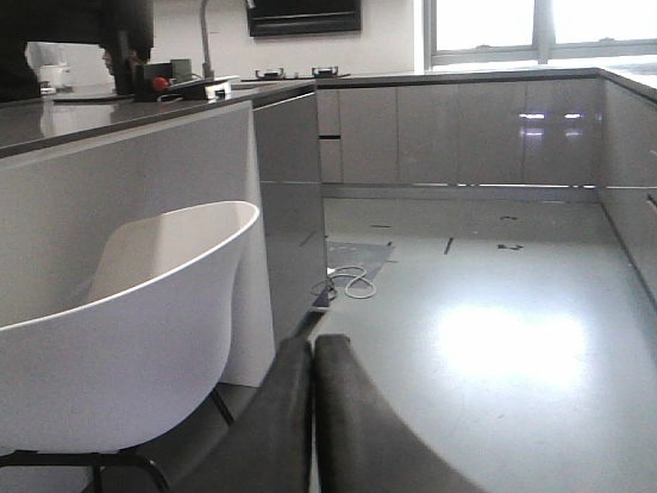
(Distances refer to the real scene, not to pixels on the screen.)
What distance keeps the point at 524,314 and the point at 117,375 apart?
1.860 m

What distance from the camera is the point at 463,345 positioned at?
2128 millimetres

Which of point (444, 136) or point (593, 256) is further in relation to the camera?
point (444, 136)

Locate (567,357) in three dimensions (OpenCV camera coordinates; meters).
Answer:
(0.801, 0.374, 2.033)

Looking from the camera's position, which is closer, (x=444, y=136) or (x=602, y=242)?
(x=602, y=242)

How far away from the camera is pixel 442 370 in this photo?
1.966 m

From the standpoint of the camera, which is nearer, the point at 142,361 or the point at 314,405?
the point at 314,405

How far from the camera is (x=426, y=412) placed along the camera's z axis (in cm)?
174.2

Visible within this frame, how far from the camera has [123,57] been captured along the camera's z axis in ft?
5.364

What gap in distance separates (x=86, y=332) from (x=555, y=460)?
124.9 centimetres

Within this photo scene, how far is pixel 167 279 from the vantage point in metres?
0.781

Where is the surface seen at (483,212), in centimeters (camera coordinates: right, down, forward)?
(97.7, -21.4, 374.4)

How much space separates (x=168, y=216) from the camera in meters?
1.243

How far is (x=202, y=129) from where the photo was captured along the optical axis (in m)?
1.498

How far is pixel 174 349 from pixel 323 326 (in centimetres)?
145.2

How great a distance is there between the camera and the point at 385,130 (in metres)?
4.041

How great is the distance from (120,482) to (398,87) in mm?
3094
